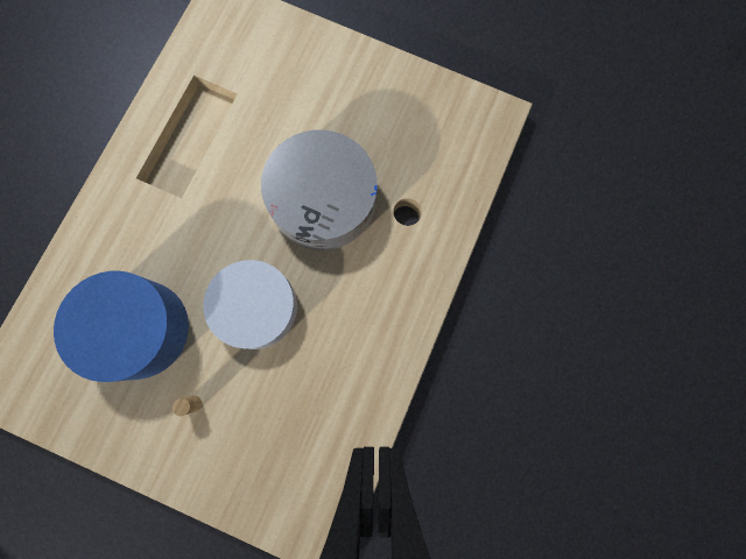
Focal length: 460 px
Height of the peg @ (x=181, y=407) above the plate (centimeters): 1.4 centimetres
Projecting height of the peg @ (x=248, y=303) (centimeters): 1.2 centimetres
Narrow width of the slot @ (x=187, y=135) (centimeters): 2.2 centimetres
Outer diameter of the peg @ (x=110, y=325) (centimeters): 4.0 centimetres
